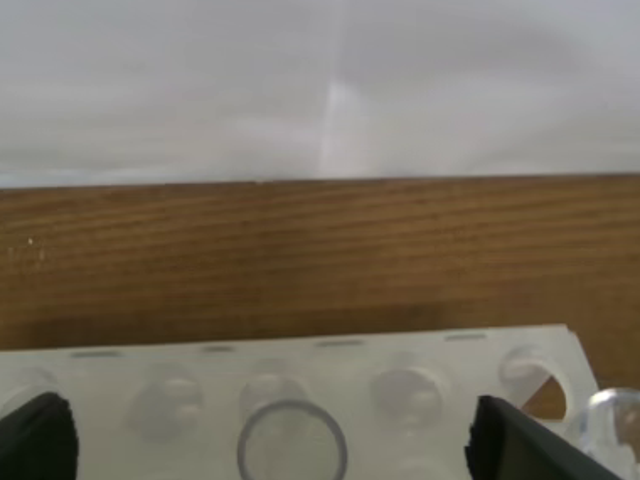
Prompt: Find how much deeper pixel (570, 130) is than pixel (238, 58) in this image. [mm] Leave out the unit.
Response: 51

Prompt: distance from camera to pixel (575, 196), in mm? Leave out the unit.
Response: 306

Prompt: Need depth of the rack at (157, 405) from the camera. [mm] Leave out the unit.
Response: 126

